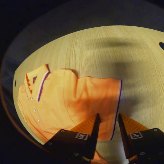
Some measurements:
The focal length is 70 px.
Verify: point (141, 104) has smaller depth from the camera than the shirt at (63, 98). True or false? true
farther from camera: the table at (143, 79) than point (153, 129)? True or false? true
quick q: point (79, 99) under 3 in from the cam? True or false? false
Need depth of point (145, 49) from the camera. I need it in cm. About 11.9 cm.
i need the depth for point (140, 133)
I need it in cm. Looks like 4.2 cm.
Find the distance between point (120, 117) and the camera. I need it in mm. Roughly 104 mm from the viewpoint.
